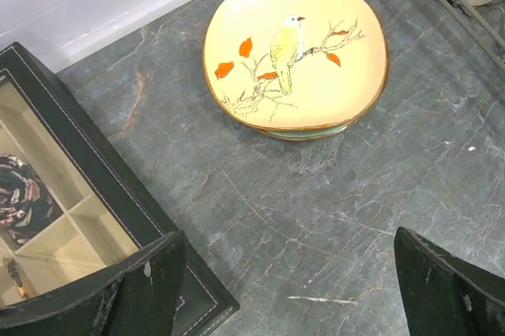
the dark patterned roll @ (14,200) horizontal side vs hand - Left
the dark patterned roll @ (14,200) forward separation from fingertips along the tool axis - 0.13m
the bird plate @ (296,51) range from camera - 0.44m
